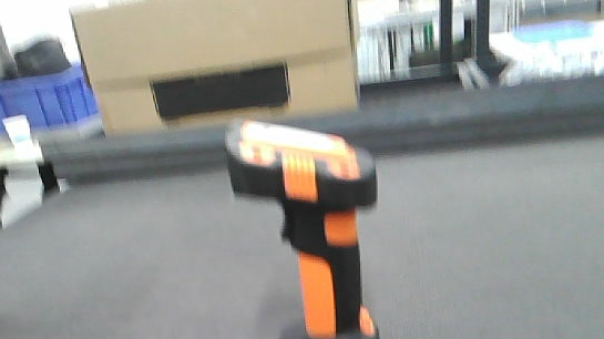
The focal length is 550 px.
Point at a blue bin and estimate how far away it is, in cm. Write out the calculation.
Location: (55, 101)
Endpoints: (32, 77), (41, 128)
Size in pixels = sqrt((41 - 32)^2 + (128 - 77)^2) = 52 px
Physical size: about 16.9 cm
Distance from the camera = focal length * physical size / size in pixels = 550 * 16.9 / 52 = 178.8 cm
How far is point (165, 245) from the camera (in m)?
0.710
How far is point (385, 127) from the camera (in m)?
0.918
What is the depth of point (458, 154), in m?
0.857
